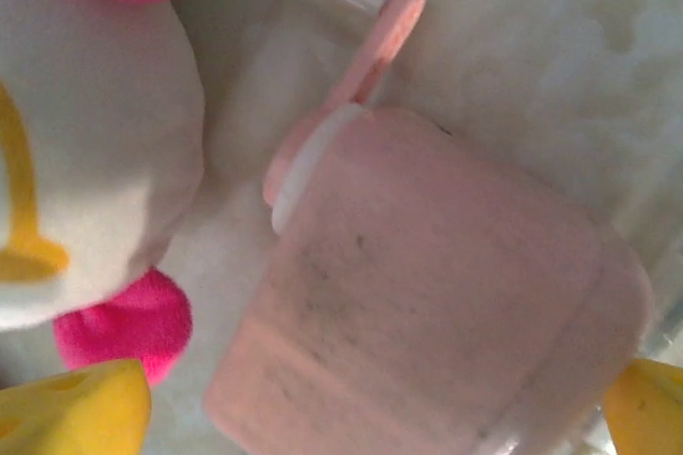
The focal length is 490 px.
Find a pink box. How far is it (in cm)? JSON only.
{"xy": [436, 293], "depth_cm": 8.0}
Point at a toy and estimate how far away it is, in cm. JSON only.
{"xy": [75, 143], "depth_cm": 9.4}
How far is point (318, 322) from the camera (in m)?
0.089
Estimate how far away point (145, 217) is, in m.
0.109
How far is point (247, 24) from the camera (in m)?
0.141
